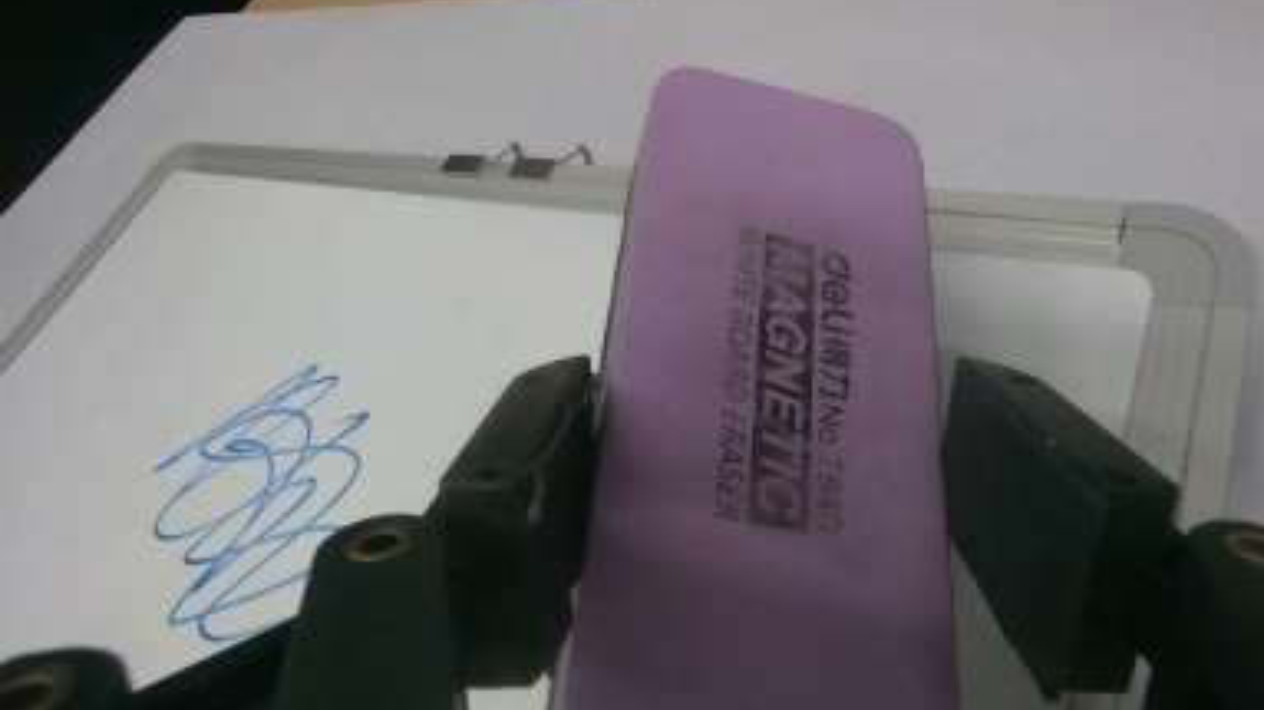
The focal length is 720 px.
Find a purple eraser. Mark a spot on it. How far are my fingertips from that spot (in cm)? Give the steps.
Where the fingertips would meet: pixel (755, 417), depth ≈ 11.2 cm
Purple eraser: pixel (760, 648), depth ≈ 8.0 cm
Ahead = object depth - fingertip depth = 8.0 - 11.2 = -3.2 cm
Right of the fingertips ≈ -0.2 cm
Down from the fingertips ≈ 2.4 cm
Distance = √(ahead² + right² + down²) = √((-3.2)² + (-0.2)² + 2.4²) = 4.0 cm
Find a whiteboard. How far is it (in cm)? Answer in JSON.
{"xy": [305, 318], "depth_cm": 25.2}
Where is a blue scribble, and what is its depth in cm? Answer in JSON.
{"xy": [268, 480], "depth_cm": 21.9}
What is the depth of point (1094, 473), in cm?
6.9
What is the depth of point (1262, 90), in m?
0.175
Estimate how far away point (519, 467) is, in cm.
7.0
